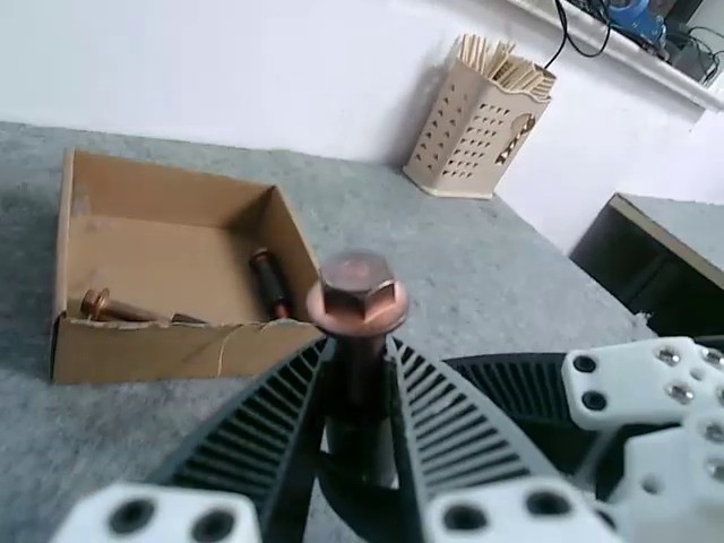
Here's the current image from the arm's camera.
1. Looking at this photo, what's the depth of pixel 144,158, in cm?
45 centimetres.
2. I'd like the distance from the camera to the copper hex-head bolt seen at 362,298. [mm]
102 millimetres.
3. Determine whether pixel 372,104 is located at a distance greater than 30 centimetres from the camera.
Yep.
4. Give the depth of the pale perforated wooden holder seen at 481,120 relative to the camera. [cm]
67 centimetres.
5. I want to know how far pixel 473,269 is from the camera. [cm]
57 centimetres.
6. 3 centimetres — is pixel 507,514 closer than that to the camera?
Nope.
